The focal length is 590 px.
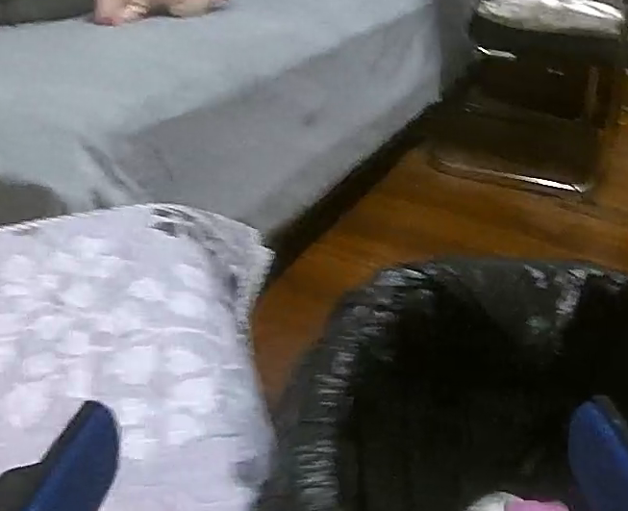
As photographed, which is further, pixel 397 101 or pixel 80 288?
pixel 397 101

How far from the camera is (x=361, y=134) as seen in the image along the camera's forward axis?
1.268 meters

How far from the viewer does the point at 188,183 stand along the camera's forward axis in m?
0.813

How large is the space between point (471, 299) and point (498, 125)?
1.625 metres

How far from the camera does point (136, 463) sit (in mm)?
257

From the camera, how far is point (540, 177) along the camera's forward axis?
153.2cm

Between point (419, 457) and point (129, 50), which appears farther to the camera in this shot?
point (129, 50)

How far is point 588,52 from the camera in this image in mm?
1267

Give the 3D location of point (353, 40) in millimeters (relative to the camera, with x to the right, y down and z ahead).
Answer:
(79, -444, 1167)

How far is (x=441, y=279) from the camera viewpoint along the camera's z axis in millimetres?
327

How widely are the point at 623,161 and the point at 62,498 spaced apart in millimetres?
1983

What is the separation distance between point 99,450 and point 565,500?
14.78 inches

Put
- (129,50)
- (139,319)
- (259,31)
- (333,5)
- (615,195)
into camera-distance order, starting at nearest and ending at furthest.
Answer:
(139,319)
(129,50)
(259,31)
(333,5)
(615,195)

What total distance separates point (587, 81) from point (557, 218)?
0.711 metres

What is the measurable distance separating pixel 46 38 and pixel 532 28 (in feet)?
3.609

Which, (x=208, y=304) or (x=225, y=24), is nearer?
(x=208, y=304)

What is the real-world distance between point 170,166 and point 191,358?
508 millimetres

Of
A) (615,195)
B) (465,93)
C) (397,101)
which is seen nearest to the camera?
(397,101)

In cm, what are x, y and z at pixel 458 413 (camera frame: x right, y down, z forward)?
(9.0, 10.0, 35.6)

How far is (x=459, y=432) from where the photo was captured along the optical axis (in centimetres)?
36.1

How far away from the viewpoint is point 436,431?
0.354 meters

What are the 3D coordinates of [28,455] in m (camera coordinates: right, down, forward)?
(-0.143, 0.100, 0.257)

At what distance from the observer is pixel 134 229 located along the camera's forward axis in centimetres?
41.2
